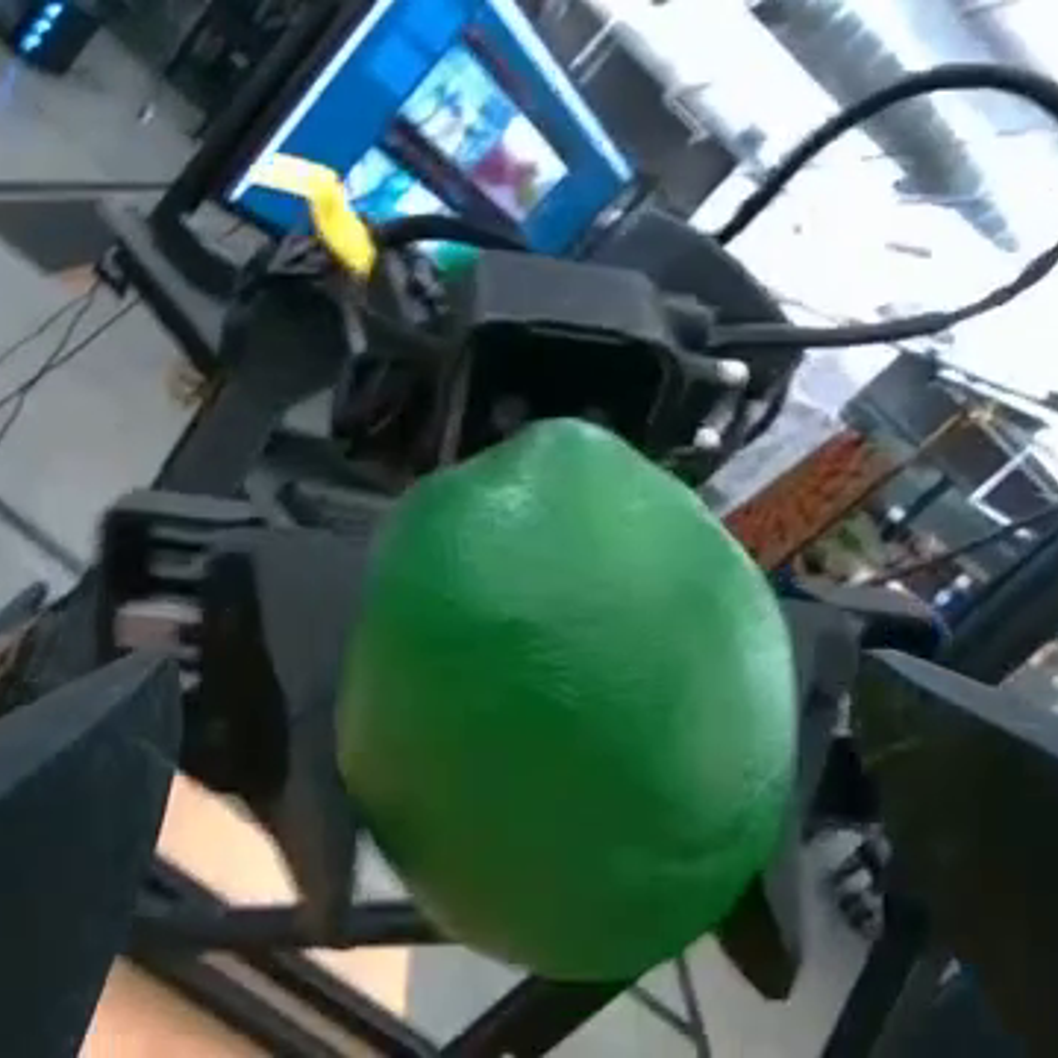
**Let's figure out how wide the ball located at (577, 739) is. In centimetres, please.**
6 cm

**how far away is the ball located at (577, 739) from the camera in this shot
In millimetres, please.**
118 mm

